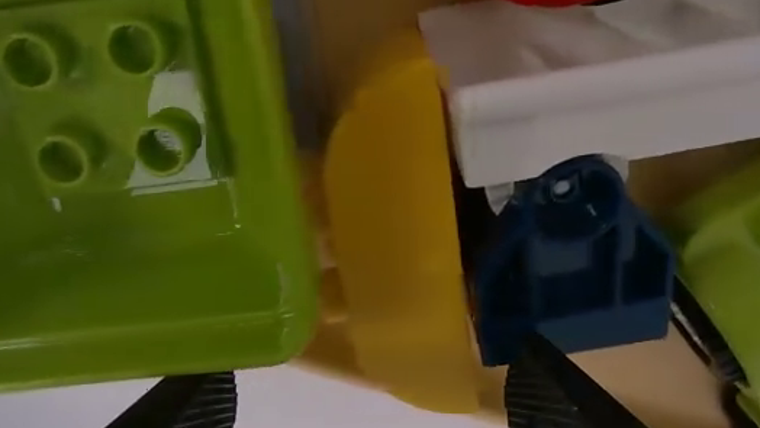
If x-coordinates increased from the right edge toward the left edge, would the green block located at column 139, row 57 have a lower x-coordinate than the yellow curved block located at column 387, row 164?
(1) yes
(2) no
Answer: (2) no
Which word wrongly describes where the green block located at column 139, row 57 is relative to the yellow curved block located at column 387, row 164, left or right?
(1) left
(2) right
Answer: (2) right
